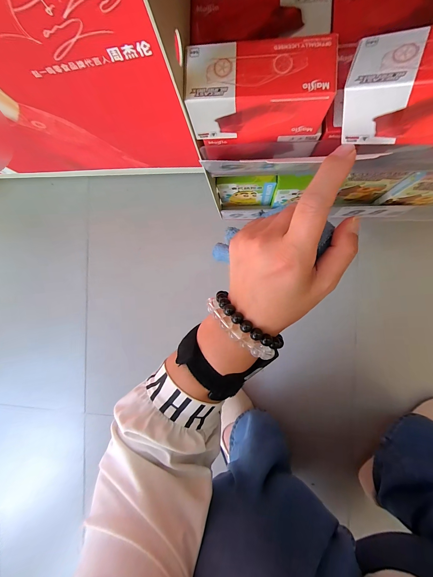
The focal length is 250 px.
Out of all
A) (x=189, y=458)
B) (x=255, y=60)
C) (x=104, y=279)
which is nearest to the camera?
(x=255, y=60)

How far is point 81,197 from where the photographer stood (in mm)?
637

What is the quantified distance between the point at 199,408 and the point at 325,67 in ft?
0.83

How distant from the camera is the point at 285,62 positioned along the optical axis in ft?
0.46

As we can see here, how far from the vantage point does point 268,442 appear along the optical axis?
338mm

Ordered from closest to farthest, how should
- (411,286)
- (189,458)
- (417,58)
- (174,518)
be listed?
(417,58), (174,518), (189,458), (411,286)

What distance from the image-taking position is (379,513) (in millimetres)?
490

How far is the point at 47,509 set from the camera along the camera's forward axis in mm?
772

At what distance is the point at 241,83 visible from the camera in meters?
0.14

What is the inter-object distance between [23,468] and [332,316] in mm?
945

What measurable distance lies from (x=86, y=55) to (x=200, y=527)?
0.41 meters

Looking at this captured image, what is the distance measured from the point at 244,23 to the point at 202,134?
0.07 m

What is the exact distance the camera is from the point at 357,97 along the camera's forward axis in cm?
13.4

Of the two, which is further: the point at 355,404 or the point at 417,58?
the point at 355,404

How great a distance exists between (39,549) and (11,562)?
0.220 ft

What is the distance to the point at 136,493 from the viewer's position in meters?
0.19

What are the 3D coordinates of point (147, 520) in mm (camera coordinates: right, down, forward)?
(-49, 165, 177)

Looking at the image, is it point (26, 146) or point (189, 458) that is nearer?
point (189, 458)

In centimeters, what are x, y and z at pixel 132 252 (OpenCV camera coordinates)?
(-25.9, -11.0, 76.5)

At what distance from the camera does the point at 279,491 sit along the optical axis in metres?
0.24

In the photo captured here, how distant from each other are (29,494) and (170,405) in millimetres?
898

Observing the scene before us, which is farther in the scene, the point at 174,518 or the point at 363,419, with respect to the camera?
the point at 363,419

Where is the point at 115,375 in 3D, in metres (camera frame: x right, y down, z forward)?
(-0.301, 0.258, 0.739)
